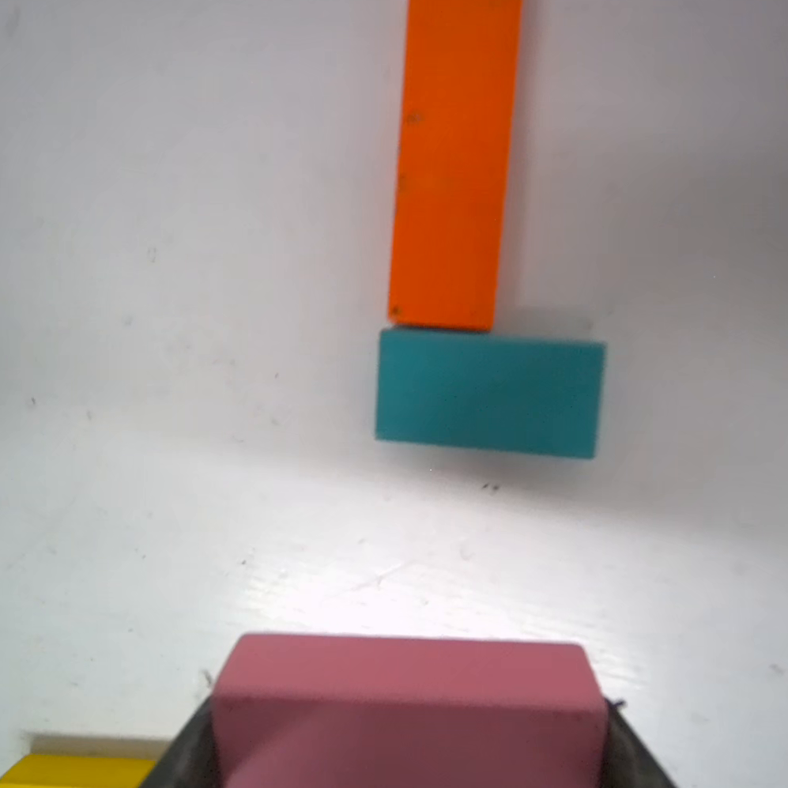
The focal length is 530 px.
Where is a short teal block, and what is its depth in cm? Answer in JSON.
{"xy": [488, 394], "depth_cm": 13.9}
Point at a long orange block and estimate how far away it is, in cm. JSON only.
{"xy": [453, 137], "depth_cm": 13.4}
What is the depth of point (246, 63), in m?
0.150
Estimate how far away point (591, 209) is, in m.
0.143
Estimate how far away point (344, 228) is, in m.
0.152
